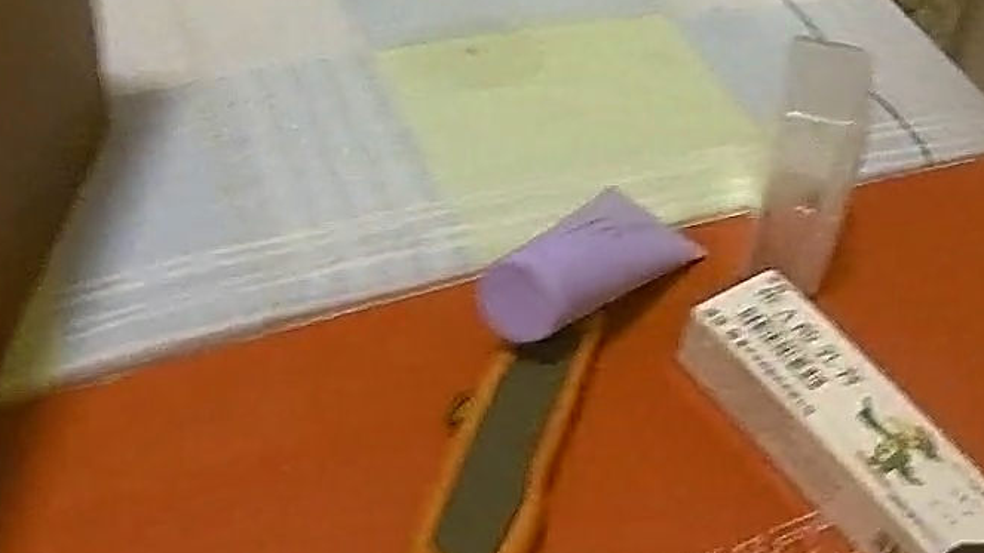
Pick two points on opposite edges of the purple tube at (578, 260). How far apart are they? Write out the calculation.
Real size ≈ 3.1 cm
Endpoints: (559, 223), (603, 307)
Apparent size = sqrt((603 - 559)^2 + (307 - 223)^2) = 95 px
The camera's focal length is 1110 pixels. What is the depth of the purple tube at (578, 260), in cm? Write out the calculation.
Distance from the camera = focal length * real size / apparent size = 1110 * 3.1 / 95 = 36.2 cm
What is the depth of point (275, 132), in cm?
42.6
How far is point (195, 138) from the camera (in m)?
0.419
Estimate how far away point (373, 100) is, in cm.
44.3
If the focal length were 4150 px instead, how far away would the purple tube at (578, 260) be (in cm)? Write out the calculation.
Distance from the camera = focal length * real size / apparent size = 4150 * 3.1 / 95 = 135.4 cm
